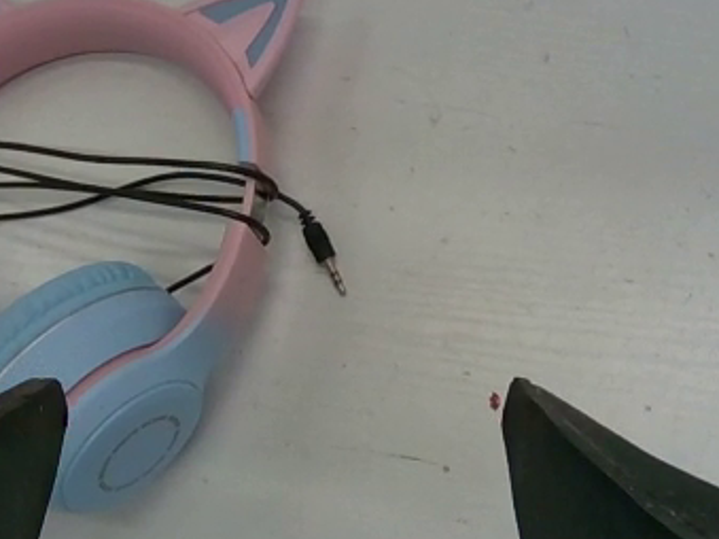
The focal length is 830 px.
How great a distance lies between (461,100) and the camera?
1.068 feet

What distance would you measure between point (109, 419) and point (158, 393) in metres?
0.018

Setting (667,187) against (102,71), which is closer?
(667,187)

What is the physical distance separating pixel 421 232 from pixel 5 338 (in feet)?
0.499

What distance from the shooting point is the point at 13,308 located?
256 millimetres

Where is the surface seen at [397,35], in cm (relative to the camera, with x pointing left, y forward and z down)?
(-1.5, 33.6, -9.3)

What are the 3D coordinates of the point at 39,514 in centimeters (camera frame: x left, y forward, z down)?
(5.4, 13.5, 4.1)

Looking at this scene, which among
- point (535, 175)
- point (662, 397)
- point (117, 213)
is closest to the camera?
point (662, 397)

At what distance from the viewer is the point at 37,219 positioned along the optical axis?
0.344 m

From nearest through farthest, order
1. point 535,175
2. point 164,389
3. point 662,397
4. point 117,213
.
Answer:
1. point 164,389
2. point 662,397
3. point 535,175
4. point 117,213

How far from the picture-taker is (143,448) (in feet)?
0.896

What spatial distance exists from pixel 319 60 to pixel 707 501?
274 mm

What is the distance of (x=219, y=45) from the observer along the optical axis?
314 mm

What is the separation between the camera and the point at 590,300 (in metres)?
0.301

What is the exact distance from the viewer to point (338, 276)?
31.6 cm

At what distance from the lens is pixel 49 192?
346 mm

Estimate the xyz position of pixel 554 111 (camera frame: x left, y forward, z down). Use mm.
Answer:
(-73, 318, -59)

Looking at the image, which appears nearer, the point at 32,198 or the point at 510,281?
the point at 510,281

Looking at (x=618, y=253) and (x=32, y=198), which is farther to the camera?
(x=32, y=198)

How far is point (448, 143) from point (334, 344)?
0.088 meters

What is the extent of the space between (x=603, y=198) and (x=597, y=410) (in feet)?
0.252

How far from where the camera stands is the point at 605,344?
0.975ft

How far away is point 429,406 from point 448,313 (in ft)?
0.115
